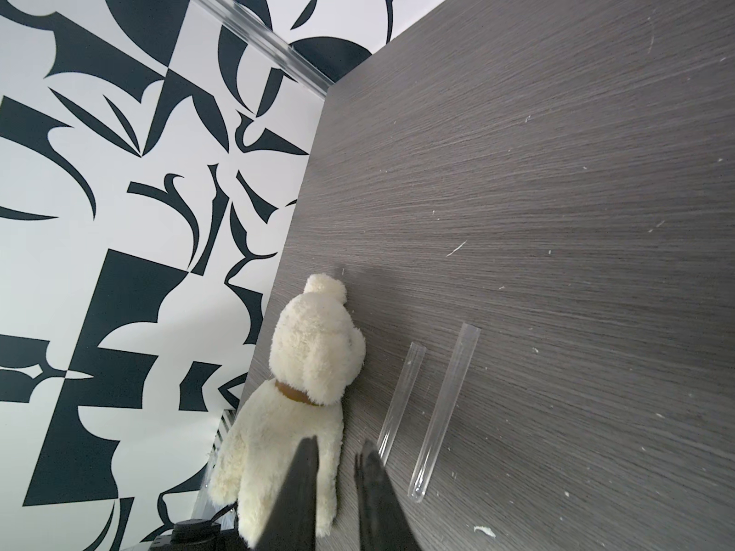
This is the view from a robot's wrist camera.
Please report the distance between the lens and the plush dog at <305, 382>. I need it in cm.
About 29.5 cm from the camera.
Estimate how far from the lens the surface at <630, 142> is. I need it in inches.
That's 8.9 in.
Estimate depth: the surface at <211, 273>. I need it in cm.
It's about 61.6 cm away.
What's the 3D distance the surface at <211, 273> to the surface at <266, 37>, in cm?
Around 46.2 cm, point to point.
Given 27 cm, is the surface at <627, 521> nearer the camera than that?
yep
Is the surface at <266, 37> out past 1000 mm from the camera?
nope
